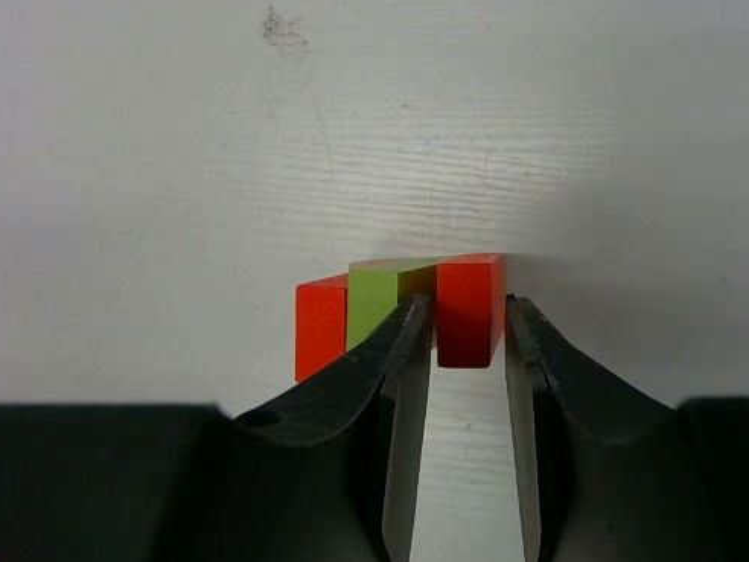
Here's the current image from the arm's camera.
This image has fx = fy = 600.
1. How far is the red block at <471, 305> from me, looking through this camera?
143 millimetres
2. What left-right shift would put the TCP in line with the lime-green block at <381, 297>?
20 millimetres left
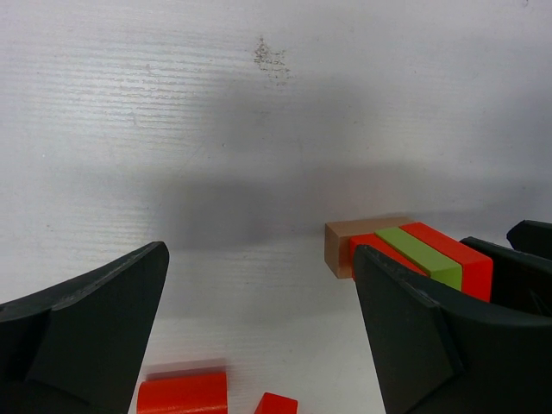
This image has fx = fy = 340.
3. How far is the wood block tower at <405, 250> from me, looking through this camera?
145 millimetres
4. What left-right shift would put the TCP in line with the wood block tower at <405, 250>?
63 millimetres right
